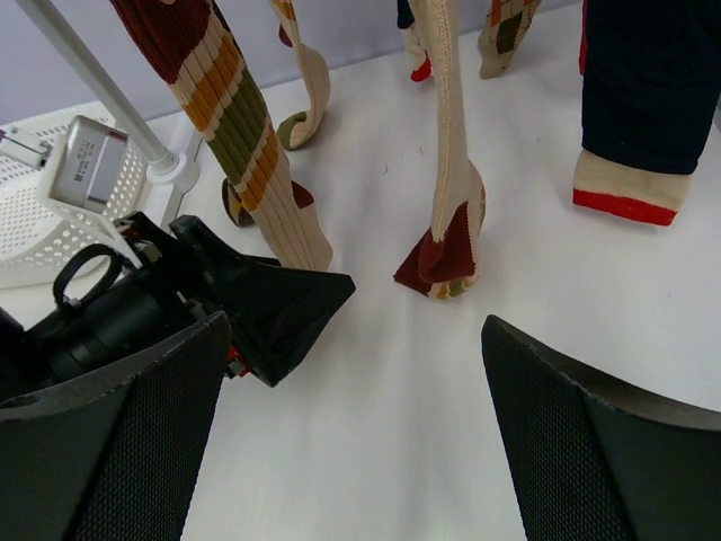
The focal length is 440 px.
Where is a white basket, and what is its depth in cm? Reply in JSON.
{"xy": [38, 241], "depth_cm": 43.8}
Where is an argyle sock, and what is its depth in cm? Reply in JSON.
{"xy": [184, 38], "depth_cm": 20.1}
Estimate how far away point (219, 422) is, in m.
0.371
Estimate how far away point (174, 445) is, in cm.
10.6
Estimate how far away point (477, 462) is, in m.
0.298
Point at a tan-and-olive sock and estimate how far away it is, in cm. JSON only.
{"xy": [509, 17], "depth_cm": 43.2}
